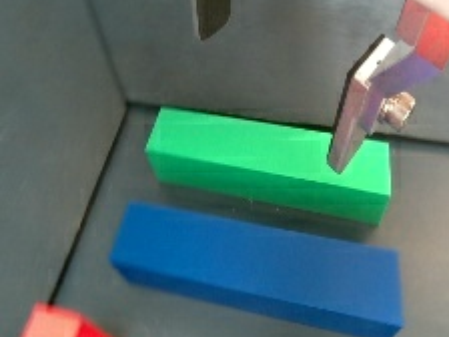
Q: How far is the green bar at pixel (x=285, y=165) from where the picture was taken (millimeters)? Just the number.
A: 249
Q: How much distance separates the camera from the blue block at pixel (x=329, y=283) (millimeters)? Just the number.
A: 204
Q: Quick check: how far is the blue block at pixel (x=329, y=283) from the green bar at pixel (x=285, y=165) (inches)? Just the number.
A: 3.0
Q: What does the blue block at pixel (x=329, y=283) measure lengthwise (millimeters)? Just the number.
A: 194
